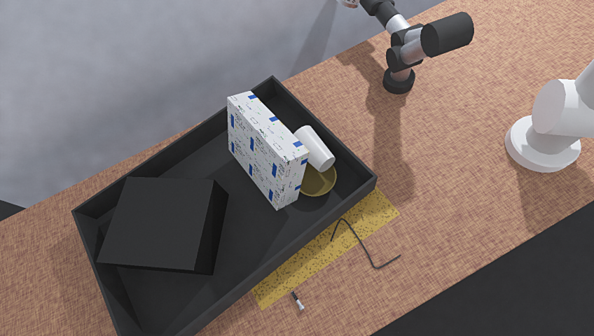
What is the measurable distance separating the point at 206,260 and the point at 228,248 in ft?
0.211

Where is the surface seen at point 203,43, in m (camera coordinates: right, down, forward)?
(-0.267, -0.357, 0.840)

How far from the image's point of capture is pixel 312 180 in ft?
2.372

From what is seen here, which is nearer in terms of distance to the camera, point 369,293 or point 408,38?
point 369,293

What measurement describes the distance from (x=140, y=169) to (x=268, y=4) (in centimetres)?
57.2

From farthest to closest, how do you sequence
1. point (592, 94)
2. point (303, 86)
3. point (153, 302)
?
point (303, 86)
point (153, 302)
point (592, 94)

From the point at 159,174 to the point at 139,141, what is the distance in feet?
1.008

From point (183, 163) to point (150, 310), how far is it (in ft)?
1.185

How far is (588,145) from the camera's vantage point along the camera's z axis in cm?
67.5

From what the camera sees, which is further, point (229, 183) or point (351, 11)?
point (351, 11)

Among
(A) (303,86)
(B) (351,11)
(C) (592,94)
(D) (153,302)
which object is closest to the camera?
(C) (592,94)

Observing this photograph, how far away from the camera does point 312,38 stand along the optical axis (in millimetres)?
1015

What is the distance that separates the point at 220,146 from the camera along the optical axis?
809 mm

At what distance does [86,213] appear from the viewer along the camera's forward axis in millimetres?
728

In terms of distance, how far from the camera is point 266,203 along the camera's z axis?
718 millimetres

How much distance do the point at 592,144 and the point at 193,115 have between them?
3.649ft

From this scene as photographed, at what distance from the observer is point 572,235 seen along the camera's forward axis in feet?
3.870

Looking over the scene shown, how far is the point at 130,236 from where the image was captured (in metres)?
0.622

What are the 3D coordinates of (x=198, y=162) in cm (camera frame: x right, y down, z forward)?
(-26.6, -1.4, 79.6)

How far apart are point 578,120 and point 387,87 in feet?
1.312

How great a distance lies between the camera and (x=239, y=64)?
37.60 inches

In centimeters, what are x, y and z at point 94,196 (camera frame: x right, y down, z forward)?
(-48.9, 6.8, 71.0)
